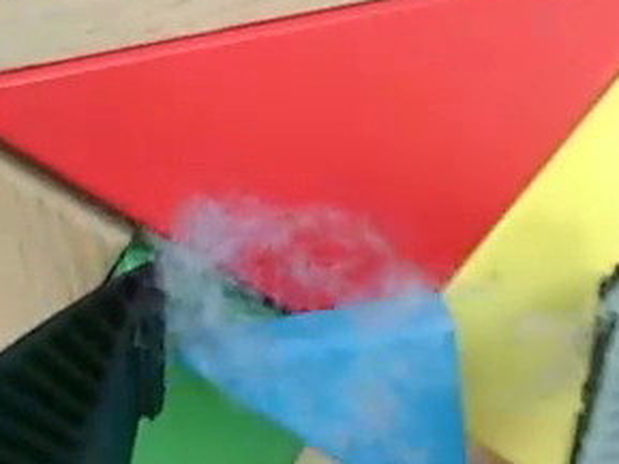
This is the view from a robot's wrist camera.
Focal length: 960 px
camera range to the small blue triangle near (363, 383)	4.8 inches
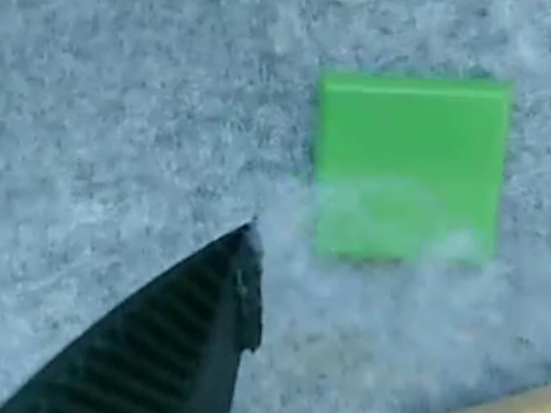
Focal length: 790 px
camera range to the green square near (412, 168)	5.7 inches
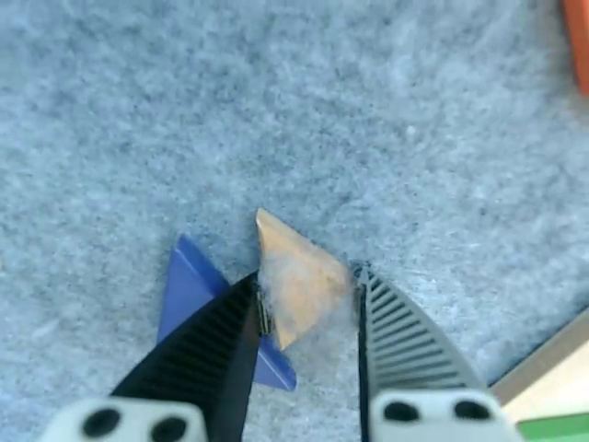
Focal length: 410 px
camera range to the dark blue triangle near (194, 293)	4.7 inches
